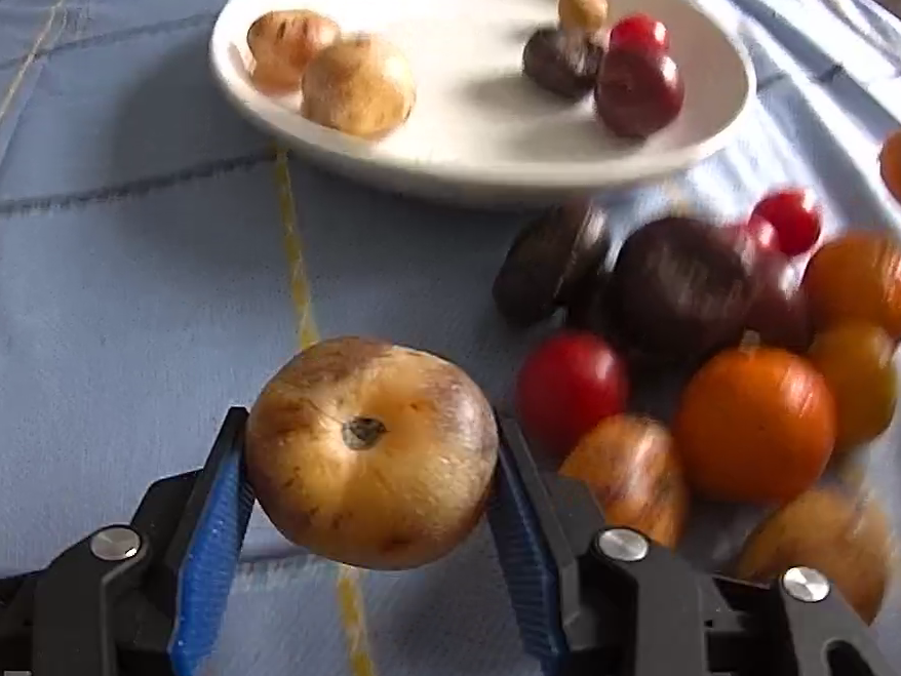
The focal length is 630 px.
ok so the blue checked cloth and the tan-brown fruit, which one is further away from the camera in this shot The blue checked cloth, by depth.
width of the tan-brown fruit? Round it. That'd be about 4 centimeters.
